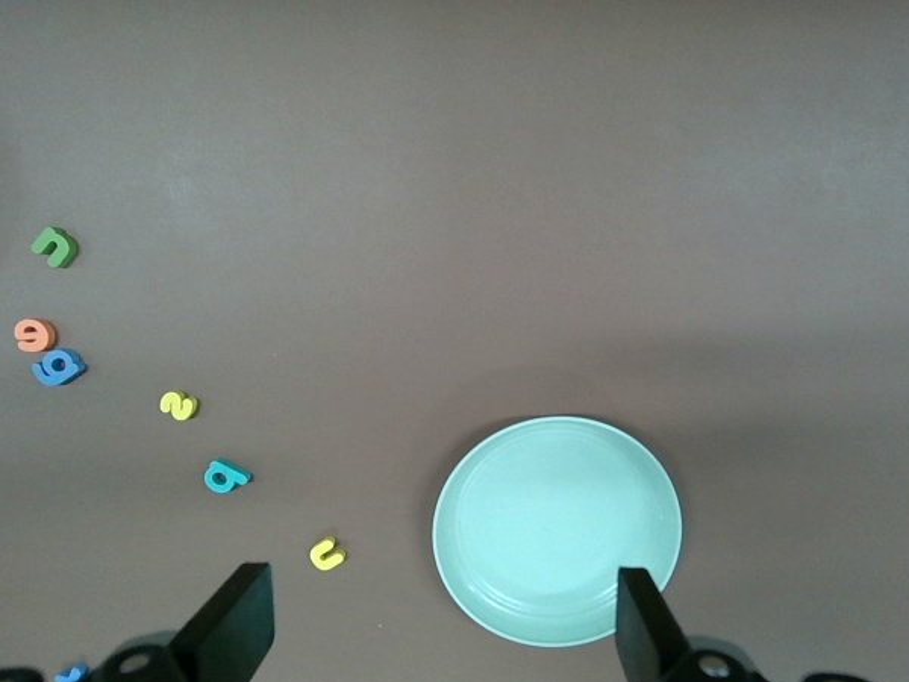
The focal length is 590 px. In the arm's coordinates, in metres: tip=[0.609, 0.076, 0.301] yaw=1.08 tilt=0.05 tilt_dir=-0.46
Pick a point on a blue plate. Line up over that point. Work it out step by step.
Blue plate: at (561, 500)
Spot straight below the gripper: (470, 379)
Error right in the image ≈ 0.073 m
Error up in the image ≈ -0.102 m
Image right, in the arm's axes = (cos(yaw), sin(yaw)) = (cos(1.08), sin(1.08)) = (0.471, 0.882)
Image up, in the arm's axes = (-sin(yaw), cos(yaw)) = (-0.882, 0.471)
Move = error right × image right + error up × image up = 0.073 × (0.471, 0.882) + (-0.102) × (-0.882, 0.471) = (0.124, 0.016) m
Target = tip + move = (0.609, 0.076) + (0.124, 0.016) = (0.733, 0.092) m
Length of the move = √(0.124² + 0.016²) = 0.125 m
Lined up before the move (within 0.02 m)? 0.125 ≥ 0.02, so no
